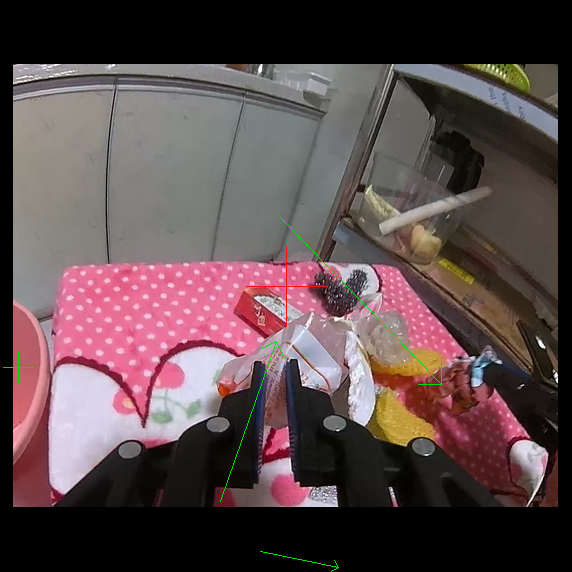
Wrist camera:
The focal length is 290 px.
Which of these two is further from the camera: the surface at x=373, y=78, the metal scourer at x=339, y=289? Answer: the surface at x=373, y=78
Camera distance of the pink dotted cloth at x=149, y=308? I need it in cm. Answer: 27.3 centimetres
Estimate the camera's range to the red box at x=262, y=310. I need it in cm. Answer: 28.7 centimetres
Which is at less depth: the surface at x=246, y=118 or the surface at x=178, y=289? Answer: the surface at x=178, y=289
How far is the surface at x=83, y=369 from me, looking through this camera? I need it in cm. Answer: 18.9 centimetres
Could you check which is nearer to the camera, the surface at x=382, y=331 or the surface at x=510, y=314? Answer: the surface at x=382, y=331
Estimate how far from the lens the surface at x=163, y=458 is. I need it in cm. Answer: 6.7 centimetres
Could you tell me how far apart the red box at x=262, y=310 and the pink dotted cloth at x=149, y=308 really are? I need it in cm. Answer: 12.0 centimetres
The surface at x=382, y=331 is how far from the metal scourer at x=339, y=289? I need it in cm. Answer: 10.6 centimetres
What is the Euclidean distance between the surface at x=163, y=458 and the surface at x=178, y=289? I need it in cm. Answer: 25.9 centimetres
